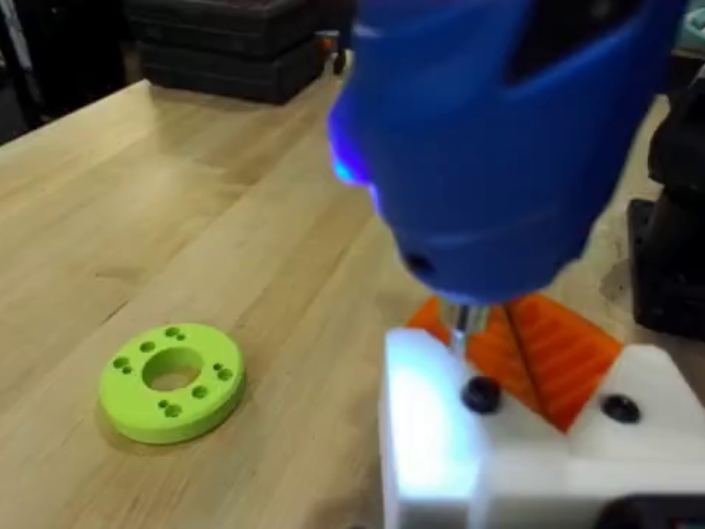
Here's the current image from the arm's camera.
I want to know how far the surface at (301, 47) is from the camera.
The range from the camera to the surface at (301, 47) is 78.7 cm.

I want to know how far the surface at (532, 190) is from the camera.
The range from the camera to the surface at (532, 190) is 7.1 cm.

I want to know how far the surface at (284, 419) is from the camera.
The range from the camera to the surface at (284, 419) is 34.2 cm.

I want to know how far the surface at (646, 219) is from the camera.
The range from the camera to the surface at (646, 219) is 52.3 cm.

I want to know how far the surface at (564, 301) is from the camera.
The range from the camera to the surface at (564, 301) is 44.1 cm.

I want to know how far the surface at (504, 200) is from the camera.
The range from the camera to the surface at (504, 200) is 7.2 cm.

Depth of the surface at (128, 118) from the viewer?
The surface at (128, 118) lies at roughly 71.8 cm from the camera.

